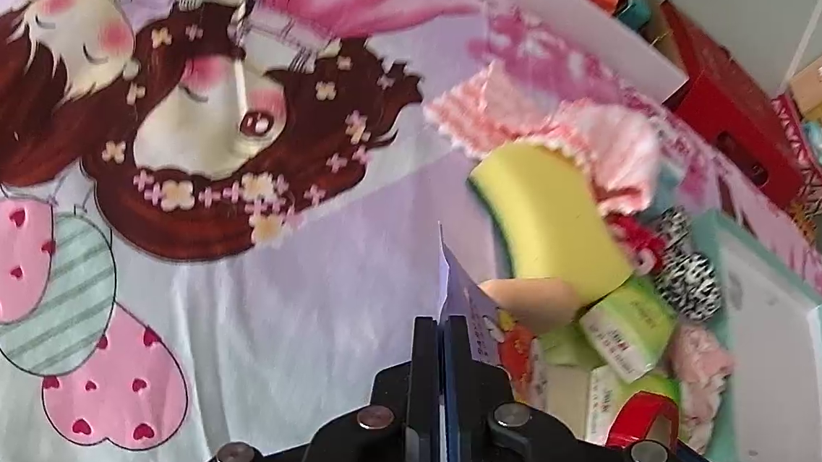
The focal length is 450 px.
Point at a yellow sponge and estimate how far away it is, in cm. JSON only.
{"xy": [541, 202], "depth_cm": 23.2}
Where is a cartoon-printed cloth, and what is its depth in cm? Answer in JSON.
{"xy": [151, 218], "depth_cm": 17.1}
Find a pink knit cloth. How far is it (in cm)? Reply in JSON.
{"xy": [484, 114], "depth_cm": 28.0}
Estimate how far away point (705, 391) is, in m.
0.223
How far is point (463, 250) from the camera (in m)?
0.235
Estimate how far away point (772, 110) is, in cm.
65.9
